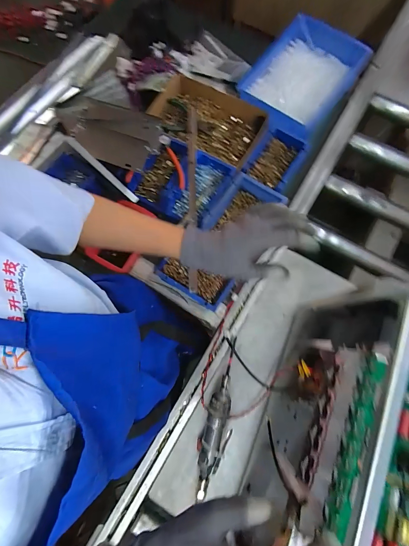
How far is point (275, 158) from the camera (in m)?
0.592
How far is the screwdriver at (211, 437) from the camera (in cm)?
53.7
